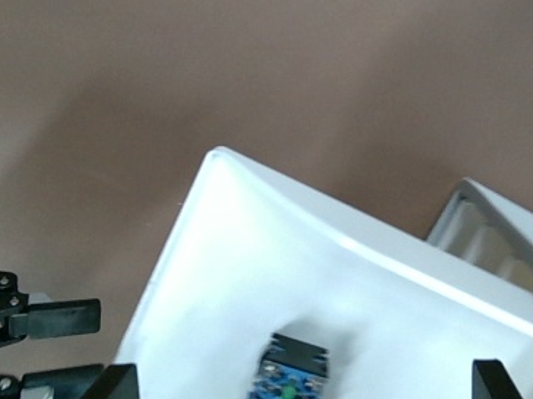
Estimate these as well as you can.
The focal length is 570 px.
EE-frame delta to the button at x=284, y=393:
18 mm to the left, then 67 mm down, then 111 mm forward
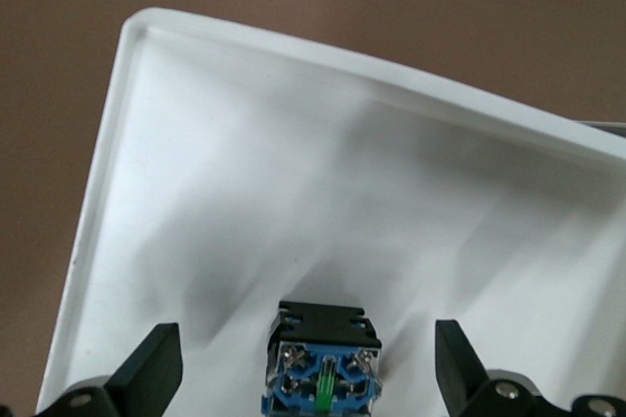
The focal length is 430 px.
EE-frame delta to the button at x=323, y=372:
6 mm to the right, then 1 mm down, then 27 mm back
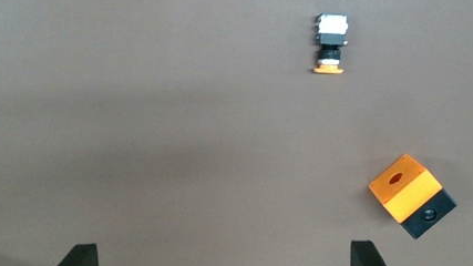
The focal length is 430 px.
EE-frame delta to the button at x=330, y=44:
117 mm to the right, then 77 mm up, then 412 mm forward
